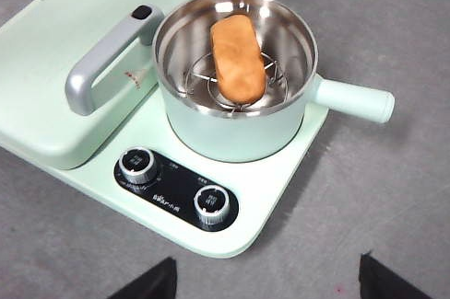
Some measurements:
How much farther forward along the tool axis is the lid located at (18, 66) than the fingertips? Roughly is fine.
33 cm.

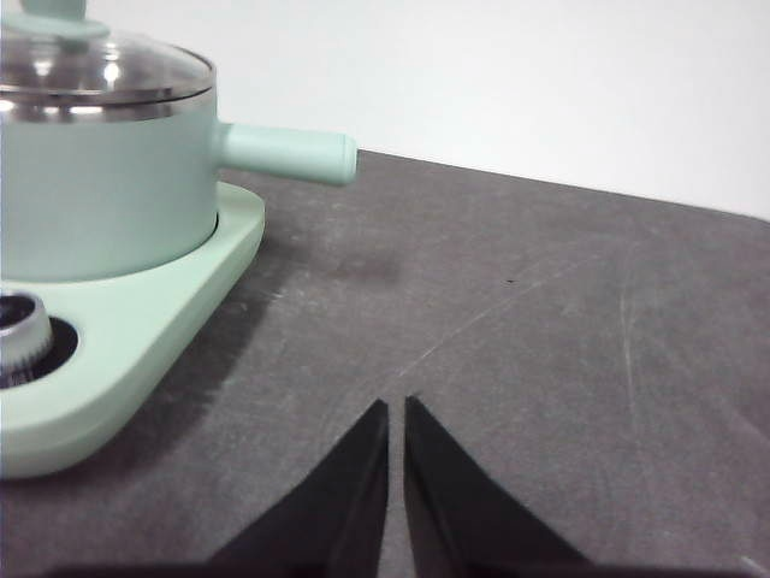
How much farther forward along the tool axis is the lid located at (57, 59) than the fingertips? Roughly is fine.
17 cm.

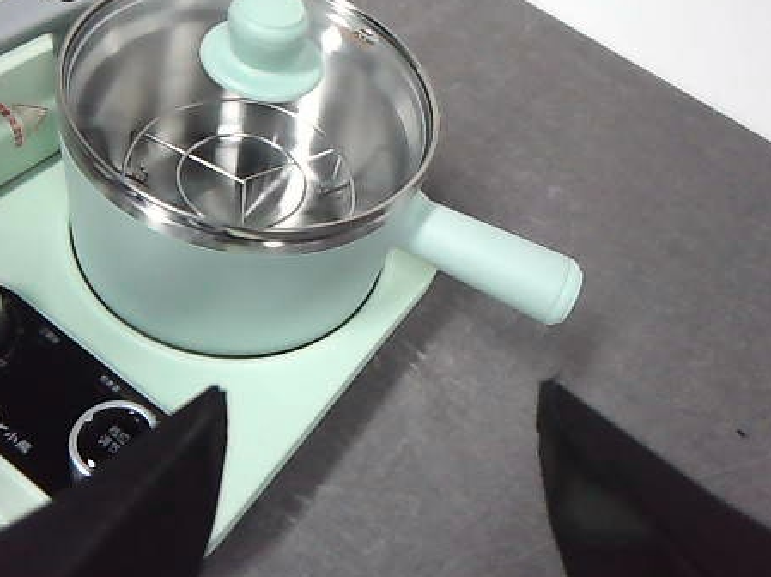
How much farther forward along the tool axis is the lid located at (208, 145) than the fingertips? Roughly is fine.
26 cm.

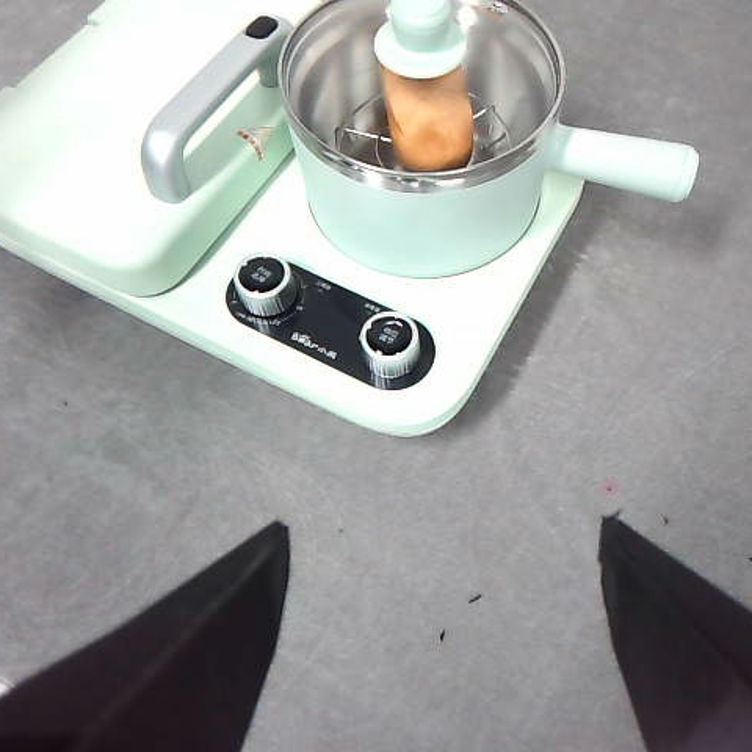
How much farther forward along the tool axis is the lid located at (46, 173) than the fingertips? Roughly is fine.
33 cm.

